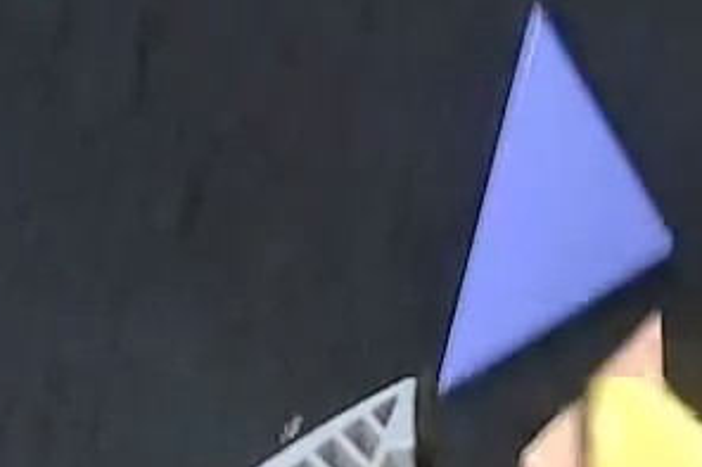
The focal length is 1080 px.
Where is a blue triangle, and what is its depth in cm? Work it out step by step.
Position in the image: (568, 228)
Opposite edges: (485, 198), (669, 245)
Size in pixels = √((669 - 485)² + (245 - 198)²) = 190 px
Actual size ≈ 3.3 cm
Depth = focal length · actual size / size in pixels = 1080 · 3.3 / 190 = 18.8 cm
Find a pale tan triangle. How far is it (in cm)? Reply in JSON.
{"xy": [551, 463], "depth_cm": 18.9}
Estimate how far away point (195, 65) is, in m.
0.187
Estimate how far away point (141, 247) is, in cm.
18.6
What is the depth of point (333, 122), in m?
0.188
